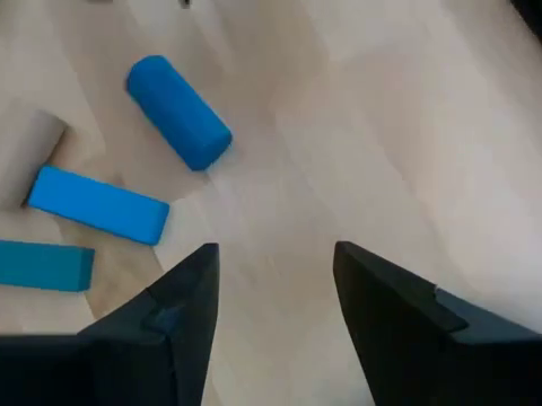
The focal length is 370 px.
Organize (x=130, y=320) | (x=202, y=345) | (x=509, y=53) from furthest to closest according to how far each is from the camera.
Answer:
1. (x=509, y=53)
2. (x=202, y=345)
3. (x=130, y=320)

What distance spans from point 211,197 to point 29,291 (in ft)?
0.401

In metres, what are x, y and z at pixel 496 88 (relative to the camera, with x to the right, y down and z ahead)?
(0.122, -0.062, 0.209)

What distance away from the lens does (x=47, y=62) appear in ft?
0.727

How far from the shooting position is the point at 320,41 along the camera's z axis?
8.53 inches

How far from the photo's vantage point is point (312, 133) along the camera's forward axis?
0.210 m

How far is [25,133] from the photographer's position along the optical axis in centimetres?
19.0

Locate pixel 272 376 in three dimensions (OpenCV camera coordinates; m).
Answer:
(0.000, 0.092, 0.194)

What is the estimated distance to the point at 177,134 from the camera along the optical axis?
191mm

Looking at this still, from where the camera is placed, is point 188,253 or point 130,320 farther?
point 188,253

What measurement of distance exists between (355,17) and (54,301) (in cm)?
24.2

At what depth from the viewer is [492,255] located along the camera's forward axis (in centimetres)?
19.9

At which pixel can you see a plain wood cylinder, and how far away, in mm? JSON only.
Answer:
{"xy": [12, 158], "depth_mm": 188}

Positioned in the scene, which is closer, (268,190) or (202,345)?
(202,345)

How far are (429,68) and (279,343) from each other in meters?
0.173

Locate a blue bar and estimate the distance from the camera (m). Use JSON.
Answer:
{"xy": [98, 205], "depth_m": 0.196}

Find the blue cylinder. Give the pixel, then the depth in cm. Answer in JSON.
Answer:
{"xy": [178, 113], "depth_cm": 19.0}

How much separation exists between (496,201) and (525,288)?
46 mm

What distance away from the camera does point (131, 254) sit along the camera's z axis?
205mm

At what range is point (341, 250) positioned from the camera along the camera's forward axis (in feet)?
0.340
